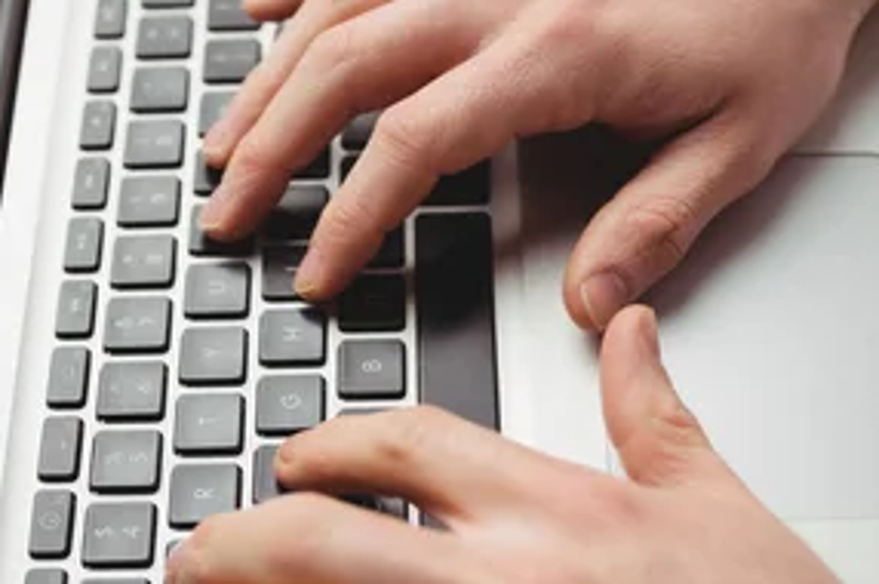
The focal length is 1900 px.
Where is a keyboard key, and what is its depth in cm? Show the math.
Pixel: (456, 315)
Endpoints: (450, 216), (471, 422)
Size in the image = √((471 − 450)² + (422 − 216)²) = 207 px
True size ≈ 5.8 cm
Distance from the camera = focal length × true size / size in the image = 1900 × 5.8 / 207 = 53.2 cm
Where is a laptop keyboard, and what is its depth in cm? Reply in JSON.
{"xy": [204, 450], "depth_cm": 51.1}
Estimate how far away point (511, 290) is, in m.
0.532
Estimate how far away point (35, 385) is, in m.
0.523
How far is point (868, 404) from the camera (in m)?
0.511
